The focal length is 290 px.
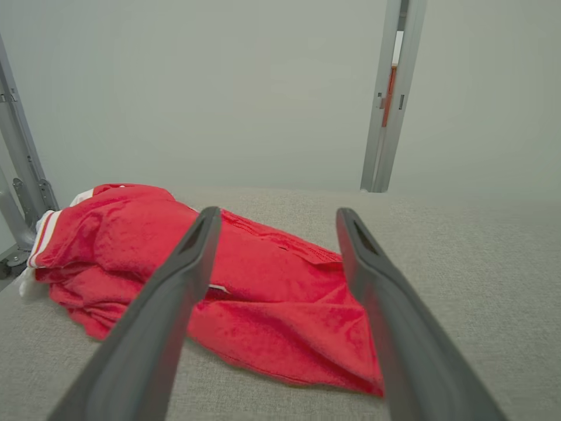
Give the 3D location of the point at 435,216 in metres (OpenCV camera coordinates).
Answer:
(0.230, 0.009, 0.430)

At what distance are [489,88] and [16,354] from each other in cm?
95.8

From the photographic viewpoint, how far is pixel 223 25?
651 millimetres

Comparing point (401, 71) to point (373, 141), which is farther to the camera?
point (373, 141)

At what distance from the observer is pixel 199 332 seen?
0.222 meters

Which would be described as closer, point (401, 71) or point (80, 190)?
point (401, 71)

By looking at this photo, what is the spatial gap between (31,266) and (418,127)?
2.644 ft

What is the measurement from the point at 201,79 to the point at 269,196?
42.6cm

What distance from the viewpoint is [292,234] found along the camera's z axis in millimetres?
373

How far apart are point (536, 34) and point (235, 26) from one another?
688 millimetres

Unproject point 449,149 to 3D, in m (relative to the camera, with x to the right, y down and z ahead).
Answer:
(0.445, -0.162, 0.758)

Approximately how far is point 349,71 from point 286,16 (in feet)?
0.643

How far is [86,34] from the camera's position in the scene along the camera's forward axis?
0.668 metres

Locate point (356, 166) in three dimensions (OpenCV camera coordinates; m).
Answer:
(0.211, -0.122, 0.802)

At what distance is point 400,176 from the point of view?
2.634ft

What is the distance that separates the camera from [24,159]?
2.681 feet

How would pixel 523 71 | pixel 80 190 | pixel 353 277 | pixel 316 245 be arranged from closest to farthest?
pixel 353 277
pixel 316 245
pixel 523 71
pixel 80 190

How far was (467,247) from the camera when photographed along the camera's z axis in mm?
357

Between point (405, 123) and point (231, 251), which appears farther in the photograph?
point (405, 123)

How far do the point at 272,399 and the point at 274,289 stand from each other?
0.083m

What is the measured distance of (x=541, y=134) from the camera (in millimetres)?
727

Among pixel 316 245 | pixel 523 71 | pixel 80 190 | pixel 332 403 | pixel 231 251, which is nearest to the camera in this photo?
pixel 332 403

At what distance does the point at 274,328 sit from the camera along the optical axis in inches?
8.86
